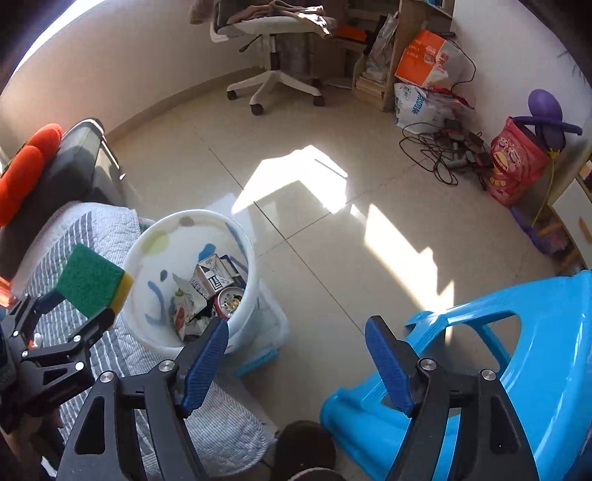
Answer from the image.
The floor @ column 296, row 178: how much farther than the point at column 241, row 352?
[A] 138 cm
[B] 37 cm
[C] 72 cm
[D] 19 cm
B
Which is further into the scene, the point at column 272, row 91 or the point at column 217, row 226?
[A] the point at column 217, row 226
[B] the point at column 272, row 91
B
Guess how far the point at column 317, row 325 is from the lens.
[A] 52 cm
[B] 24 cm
A
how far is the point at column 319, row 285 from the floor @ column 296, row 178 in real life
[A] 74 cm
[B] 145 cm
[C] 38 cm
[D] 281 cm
C
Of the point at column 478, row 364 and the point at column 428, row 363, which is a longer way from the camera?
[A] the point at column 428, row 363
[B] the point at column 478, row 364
B
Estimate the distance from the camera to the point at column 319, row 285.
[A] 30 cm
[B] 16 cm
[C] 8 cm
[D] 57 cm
D
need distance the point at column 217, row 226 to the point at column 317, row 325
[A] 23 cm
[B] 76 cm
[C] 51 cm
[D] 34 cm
D
